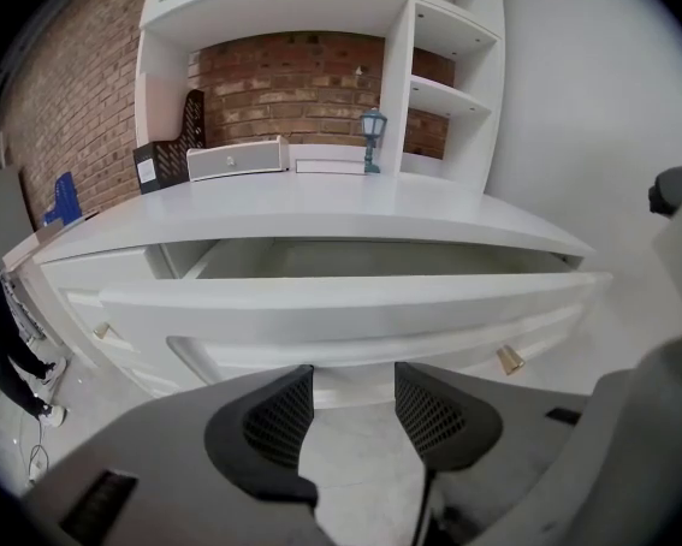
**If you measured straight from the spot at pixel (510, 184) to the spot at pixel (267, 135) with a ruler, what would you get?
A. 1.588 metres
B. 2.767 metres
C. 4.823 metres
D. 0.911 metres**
D

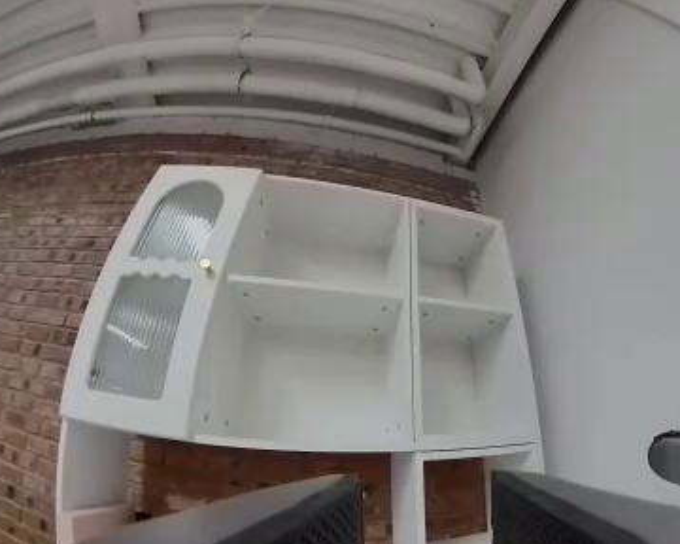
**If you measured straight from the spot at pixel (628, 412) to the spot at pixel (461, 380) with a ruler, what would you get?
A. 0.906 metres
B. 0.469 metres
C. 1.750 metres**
B

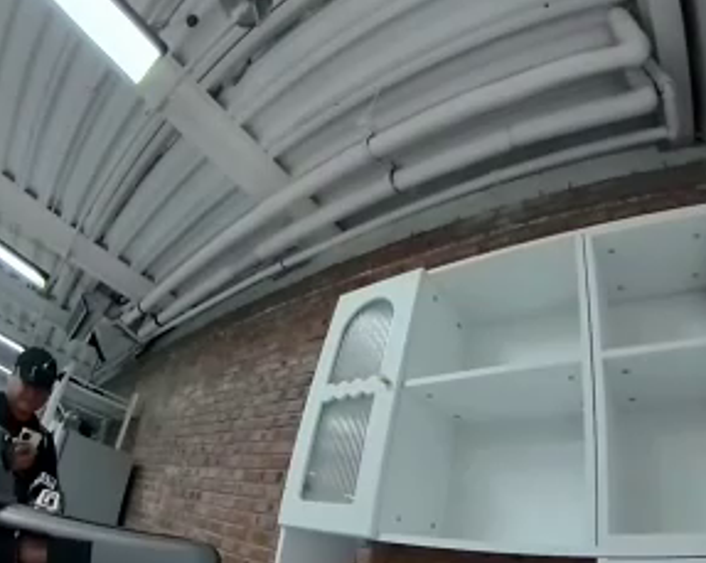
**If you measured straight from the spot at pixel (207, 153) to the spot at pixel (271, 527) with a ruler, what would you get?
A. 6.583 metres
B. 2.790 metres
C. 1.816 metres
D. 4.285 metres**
C

